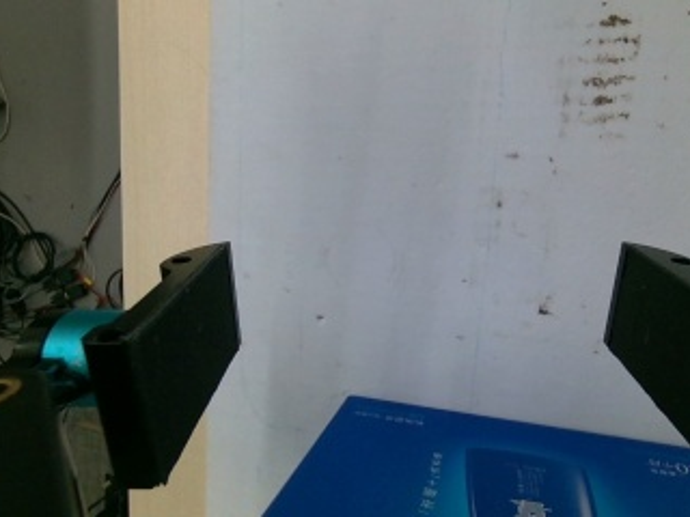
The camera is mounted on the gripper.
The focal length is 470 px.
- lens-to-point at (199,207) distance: 38 cm.
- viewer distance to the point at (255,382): 37 cm.
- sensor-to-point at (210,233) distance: 36 cm.
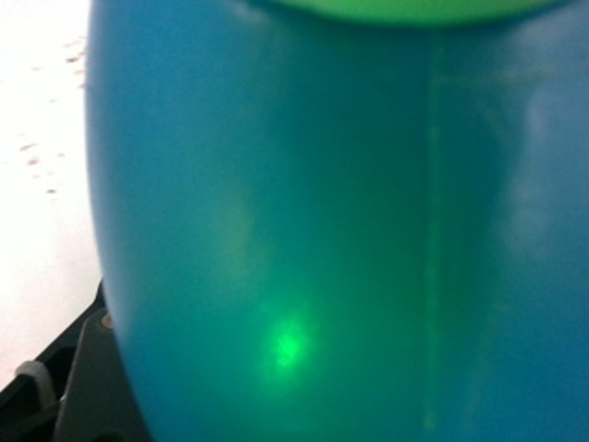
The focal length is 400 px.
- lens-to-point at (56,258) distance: 19 cm.
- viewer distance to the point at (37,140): 22 cm.
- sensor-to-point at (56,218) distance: 20 cm.
